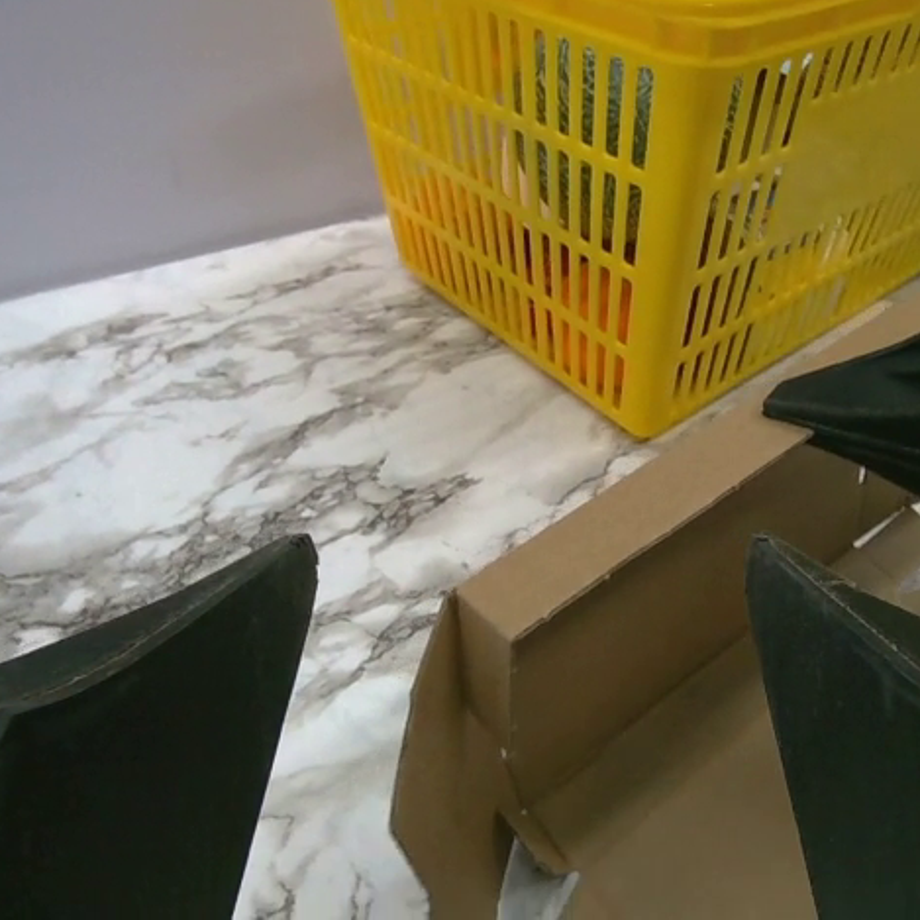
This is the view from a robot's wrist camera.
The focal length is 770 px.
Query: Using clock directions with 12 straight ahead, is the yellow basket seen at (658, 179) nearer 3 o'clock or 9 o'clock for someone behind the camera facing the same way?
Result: 3 o'clock
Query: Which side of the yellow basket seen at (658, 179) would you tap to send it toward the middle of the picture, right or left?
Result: Right
